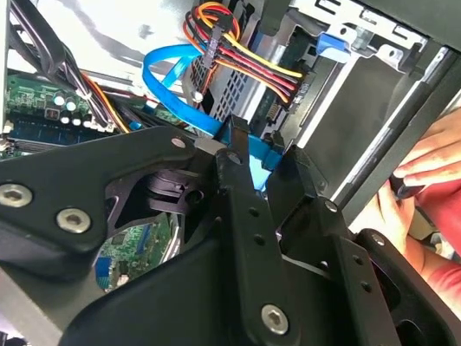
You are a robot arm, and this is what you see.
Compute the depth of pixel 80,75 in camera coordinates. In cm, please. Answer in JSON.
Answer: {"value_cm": 22.8}
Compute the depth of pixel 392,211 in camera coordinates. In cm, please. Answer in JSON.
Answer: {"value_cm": 48.3}
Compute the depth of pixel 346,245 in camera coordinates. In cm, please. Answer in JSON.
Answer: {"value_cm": 9.5}
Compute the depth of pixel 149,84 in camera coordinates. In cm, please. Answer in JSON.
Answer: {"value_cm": 15.5}
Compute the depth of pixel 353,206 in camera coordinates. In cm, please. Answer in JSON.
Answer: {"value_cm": 23.5}
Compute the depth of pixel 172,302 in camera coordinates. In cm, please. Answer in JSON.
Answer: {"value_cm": 6.5}
